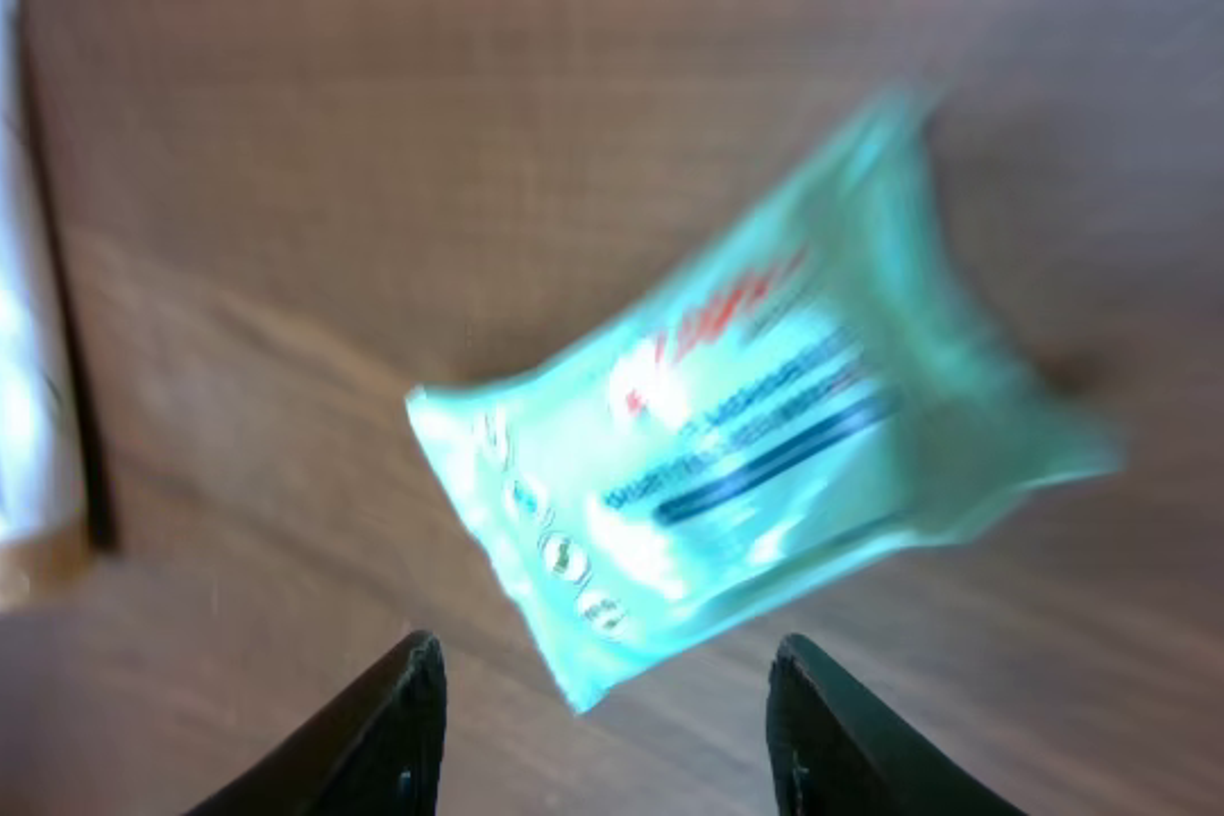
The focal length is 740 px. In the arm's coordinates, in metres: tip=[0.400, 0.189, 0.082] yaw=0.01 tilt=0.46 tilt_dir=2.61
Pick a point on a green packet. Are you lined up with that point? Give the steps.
Green packet: at (799, 422)
Where the gripper would land: (713, 534)
Gap right in the image ~ 0.015 m
Gap up in the image ~ 0.024 m
Image right, in the arm's axes = (cos(yaw), sin(yaw)) = (cos(0.01), sin(0.01)) = (1.000, 0.010)
Image up, in the arm's axes = (-sin(yaw), cos(yaw)) = (-0.010, 1.000)
Move = gap right * image right + gap up * image up = 0.015 * (1.000, 0.010) + 0.024 * (-0.010, 1.000) = (0.015, 0.024) m
Goal = tip + move = (0.400, 0.189) + (0.015, 0.024) = (0.415, 0.213) m
Distance to move = sqrt(0.015**2 + 0.024**2) = 0.028 m
Lined up (within 0.02 m)? 0.028 >= 0.02, so no
